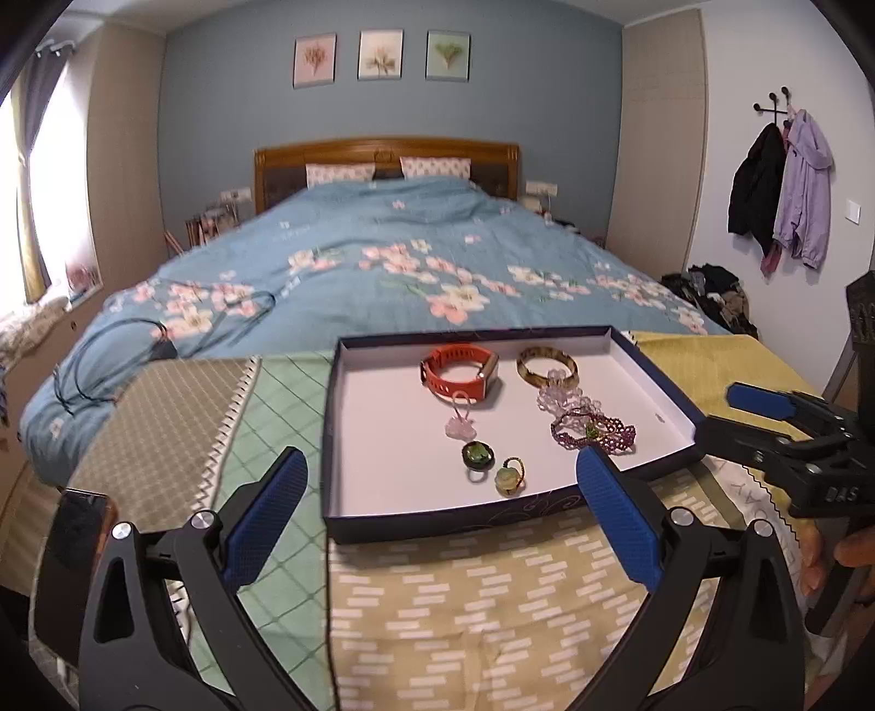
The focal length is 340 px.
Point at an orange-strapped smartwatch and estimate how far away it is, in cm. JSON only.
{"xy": [442, 356], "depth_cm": 31.4}
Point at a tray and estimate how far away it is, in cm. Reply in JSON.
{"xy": [396, 479], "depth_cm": 21.1}
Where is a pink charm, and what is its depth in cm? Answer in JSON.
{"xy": [460, 428], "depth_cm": 24.6}
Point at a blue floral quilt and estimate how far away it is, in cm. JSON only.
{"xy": [424, 252], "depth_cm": 87.5}
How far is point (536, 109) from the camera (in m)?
1.882
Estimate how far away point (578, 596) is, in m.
0.140
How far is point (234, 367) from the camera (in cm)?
30.0
